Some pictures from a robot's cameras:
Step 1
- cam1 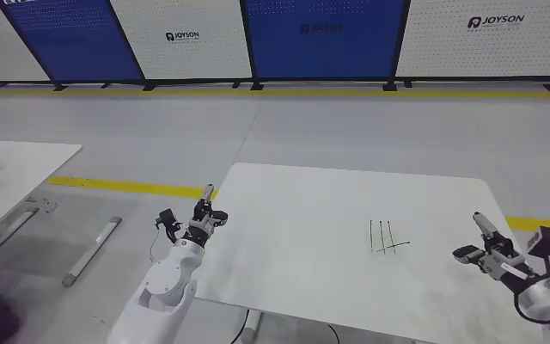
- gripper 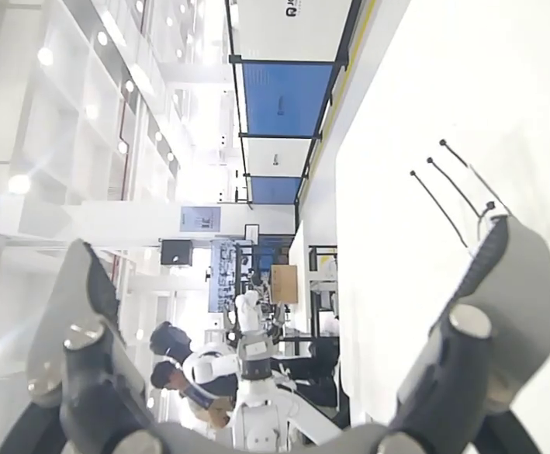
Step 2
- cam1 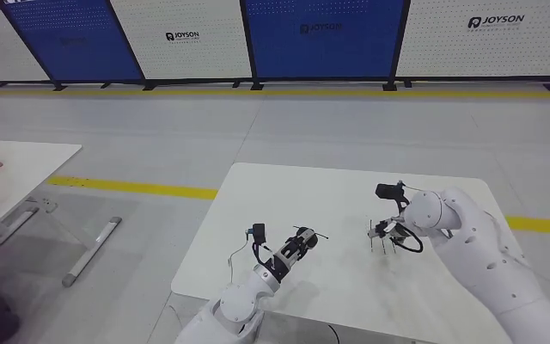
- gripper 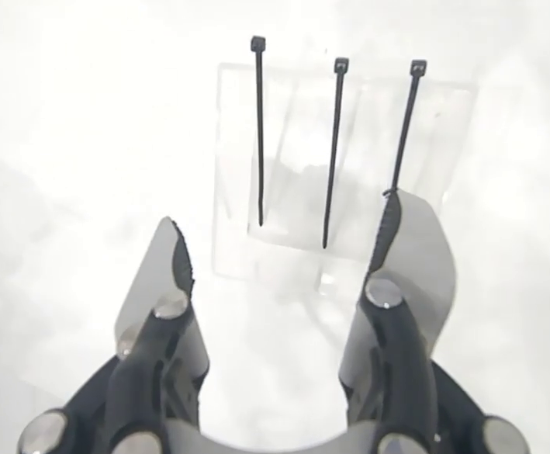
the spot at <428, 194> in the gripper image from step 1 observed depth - 0.4 metres.
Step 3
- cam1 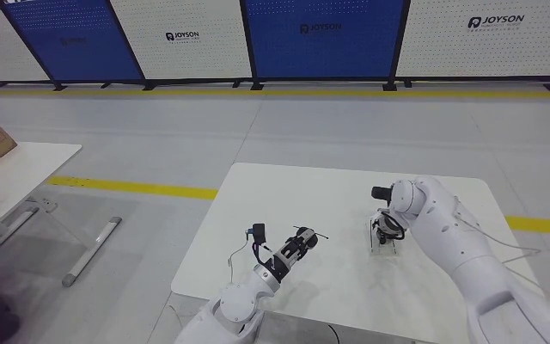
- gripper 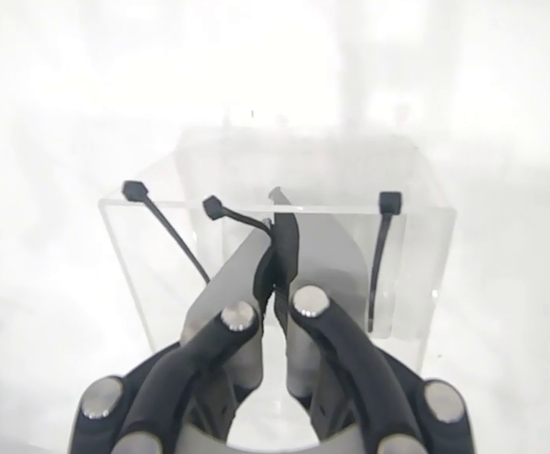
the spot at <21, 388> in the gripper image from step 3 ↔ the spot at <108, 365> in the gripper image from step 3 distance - 0.1 metres.
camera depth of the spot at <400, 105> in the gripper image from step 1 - 0.5 metres.
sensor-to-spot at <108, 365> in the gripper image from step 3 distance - 0.2 metres.
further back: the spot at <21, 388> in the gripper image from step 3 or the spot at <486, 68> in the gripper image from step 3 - The spot at <21, 388> in the gripper image from step 3.
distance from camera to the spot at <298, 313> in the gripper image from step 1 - 1.9 metres.
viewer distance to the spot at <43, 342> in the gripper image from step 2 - 0.3 metres.
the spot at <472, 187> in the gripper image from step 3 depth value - 0.1 metres.
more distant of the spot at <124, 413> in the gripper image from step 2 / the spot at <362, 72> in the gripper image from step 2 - The spot at <362, 72> in the gripper image from step 2.
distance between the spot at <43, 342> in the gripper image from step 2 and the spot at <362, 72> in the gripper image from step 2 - 0.3 metres.
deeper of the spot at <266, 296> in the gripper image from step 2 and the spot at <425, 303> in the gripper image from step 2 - The spot at <266, 296> in the gripper image from step 2.
